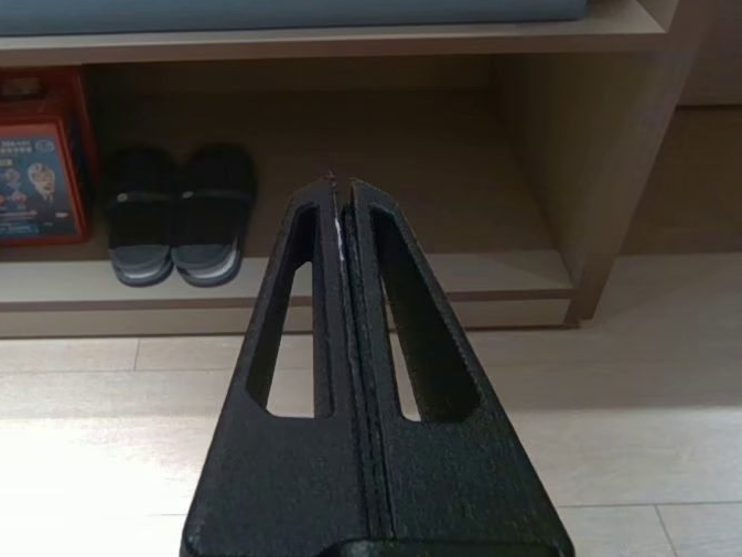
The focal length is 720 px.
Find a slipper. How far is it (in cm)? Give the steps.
Pixel: (218, 172)
Endpoints: (175, 209), (248, 221)
Apparent size = √((248 − 175)² + (221 − 209)²) = 74 px
Actual size ≈ 10.3 cm
Depth = focal length × actual size ÷ apparent size = 720 × 10.3 ÷ 74 = 100.2 cm
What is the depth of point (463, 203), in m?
1.05
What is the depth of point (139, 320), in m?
0.95
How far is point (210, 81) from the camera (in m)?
1.27
